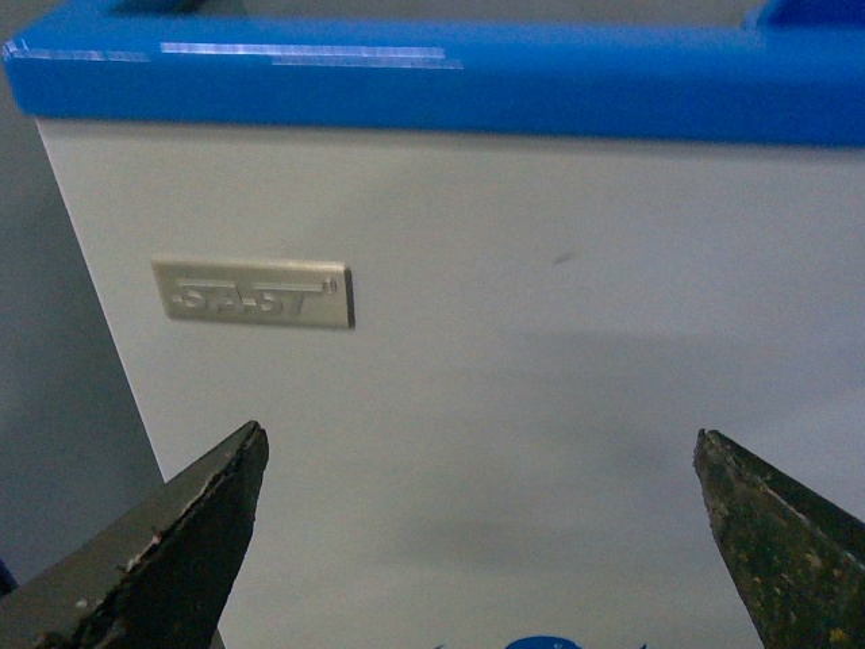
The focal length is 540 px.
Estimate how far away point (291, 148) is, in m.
0.183
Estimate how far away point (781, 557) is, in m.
0.078
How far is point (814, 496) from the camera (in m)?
0.080
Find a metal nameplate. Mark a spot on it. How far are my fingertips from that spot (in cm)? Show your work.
Where the fingertips would meet: at (479, 446), depth ≈ 10.2 cm
Metal nameplate: at (253, 292), depth ≈ 21.5 cm
Ahead = object depth - fingertip depth = 21.5 - 10.2 = 11.3 cm
Right of the fingertips ≈ -8.0 cm
Down from the fingertips ≈ -3.7 cm
Total distance = sqrt(ahead^2 + right^2 + down^2) = sqrt(11.3^2 + (-8.0)^2 + (-3.7)^2) = 14.3 cm
